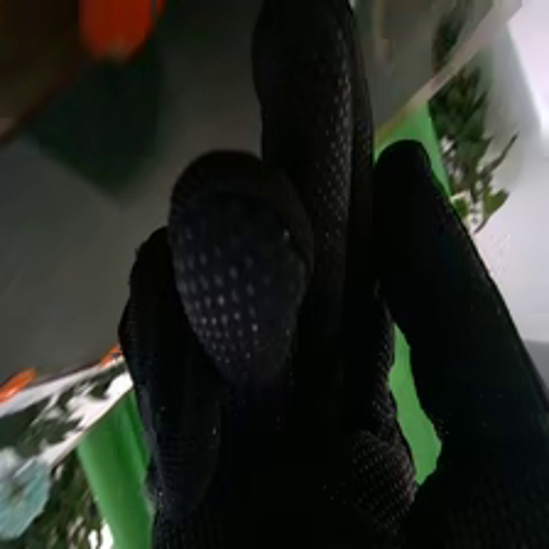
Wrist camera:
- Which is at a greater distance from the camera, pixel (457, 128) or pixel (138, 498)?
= pixel (457, 128)
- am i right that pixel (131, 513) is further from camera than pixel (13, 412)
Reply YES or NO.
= YES
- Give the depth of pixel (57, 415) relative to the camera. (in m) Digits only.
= 0.23
